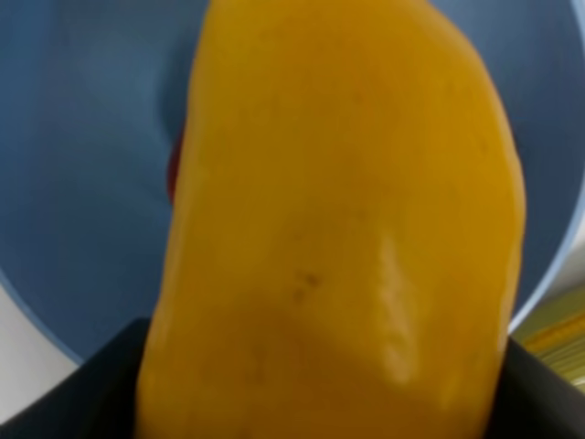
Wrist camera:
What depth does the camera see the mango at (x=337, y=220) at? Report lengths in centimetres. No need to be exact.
8

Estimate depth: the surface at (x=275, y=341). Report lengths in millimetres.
83

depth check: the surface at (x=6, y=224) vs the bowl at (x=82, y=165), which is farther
bowl at (x=82, y=165)

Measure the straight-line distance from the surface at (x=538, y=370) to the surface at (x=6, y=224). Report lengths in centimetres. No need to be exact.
17

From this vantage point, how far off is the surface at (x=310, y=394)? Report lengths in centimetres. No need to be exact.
8

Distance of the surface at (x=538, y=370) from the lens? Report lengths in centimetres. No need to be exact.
10

